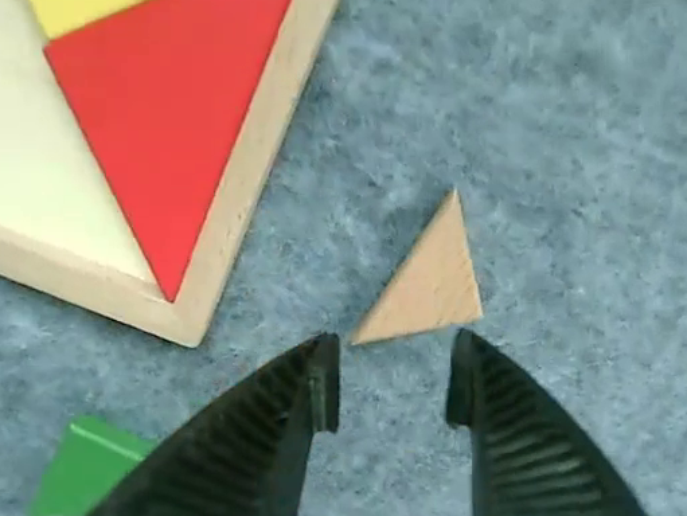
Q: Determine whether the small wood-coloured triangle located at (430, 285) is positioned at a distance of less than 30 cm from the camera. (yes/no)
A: yes
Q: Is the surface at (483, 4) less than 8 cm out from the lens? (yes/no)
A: no
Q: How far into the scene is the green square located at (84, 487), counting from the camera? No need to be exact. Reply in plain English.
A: 17 cm.
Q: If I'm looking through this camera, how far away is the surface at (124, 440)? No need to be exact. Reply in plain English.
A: Its depth is about 17 cm.
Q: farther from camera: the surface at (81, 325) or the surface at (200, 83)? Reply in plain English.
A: The surface at (81, 325), I'd say.
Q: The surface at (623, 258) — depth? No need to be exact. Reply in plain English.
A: Estimated at 16 cm.
